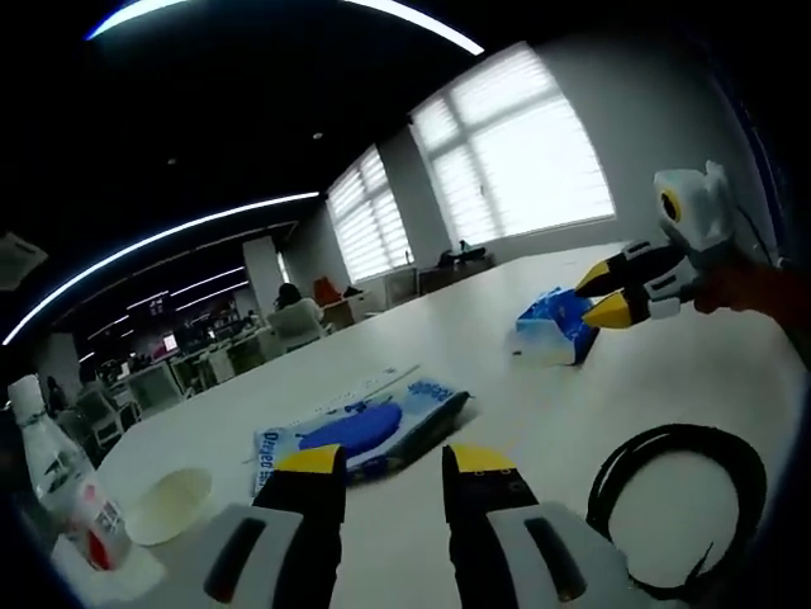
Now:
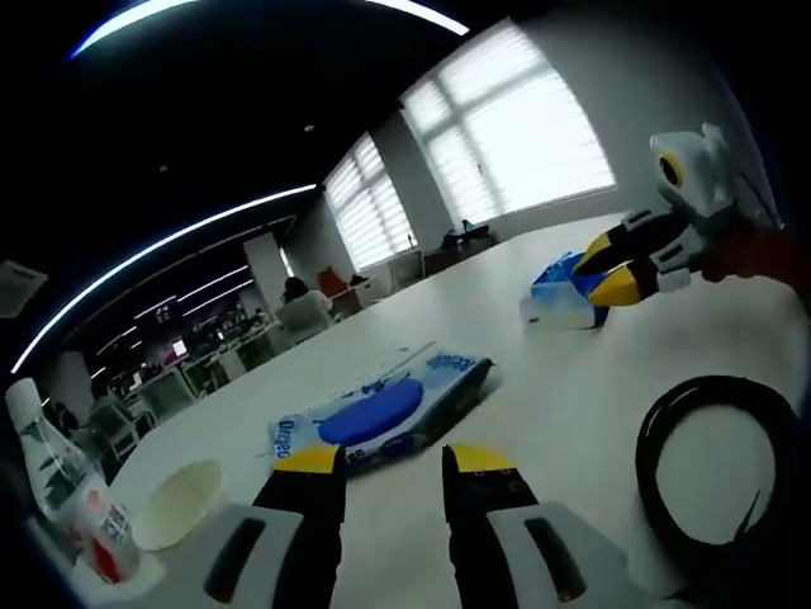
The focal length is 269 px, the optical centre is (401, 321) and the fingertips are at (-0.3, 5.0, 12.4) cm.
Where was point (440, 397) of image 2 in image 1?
[417, 424]
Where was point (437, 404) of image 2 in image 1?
[414, 430]
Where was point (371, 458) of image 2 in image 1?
[354, 474]
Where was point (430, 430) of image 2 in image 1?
[405, 455]
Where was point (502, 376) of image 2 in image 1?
[479, 407]
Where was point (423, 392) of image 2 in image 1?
[402, 417]
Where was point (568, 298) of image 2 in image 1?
[551, 335]
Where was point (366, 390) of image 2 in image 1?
[349, 409]
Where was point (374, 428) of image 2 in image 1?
[355, 446]
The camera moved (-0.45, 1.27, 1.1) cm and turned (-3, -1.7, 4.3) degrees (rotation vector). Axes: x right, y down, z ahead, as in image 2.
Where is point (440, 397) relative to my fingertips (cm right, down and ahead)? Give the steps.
Match in image 1: (417, 424)
Lens distortion: too large to triangulate
Depth ≈ 21.3 cm
Right of the camera ≈ 3.2 cm
Down from the camera ≈ 6.2 cm
From the fingertips = (right, down, depth) - fingertips = (3.2, 6.2, 21.3) - (-0.3, 5.0, 12.4) = (3.5, 1.2, 8.9) cm
Between the fingers? no
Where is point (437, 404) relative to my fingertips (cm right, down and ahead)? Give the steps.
Match in image 1: (414, 430)
Lens distortion: small
Corrected for the turn = (414, 430) rotated by (3, 1.7, -4.3) degrees = (429, 413)
Parallax in y = 413 - 404 = 9 px, too small to triangulate
Depth ≈ 20.4 cm
Right of the camera ≈ 2.8 cm
Down from the camera ≈ 6.5 cm
From the fingertips = (right, down, depth) - fingertips = (2.8, 6.5, 20.4) - (-0.3, 5.0, 12.4) = (3.1, 1.5, 8.0) cm
Between the fingers? no
